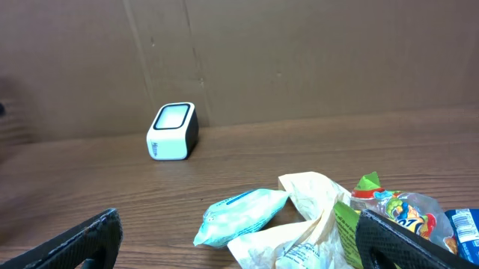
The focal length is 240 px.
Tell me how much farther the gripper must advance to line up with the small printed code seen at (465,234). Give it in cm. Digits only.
10.5
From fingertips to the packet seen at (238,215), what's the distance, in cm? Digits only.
20.2
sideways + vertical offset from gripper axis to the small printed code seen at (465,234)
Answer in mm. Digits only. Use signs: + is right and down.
224, 118
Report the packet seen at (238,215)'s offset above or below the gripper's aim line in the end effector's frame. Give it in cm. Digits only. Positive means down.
13.6
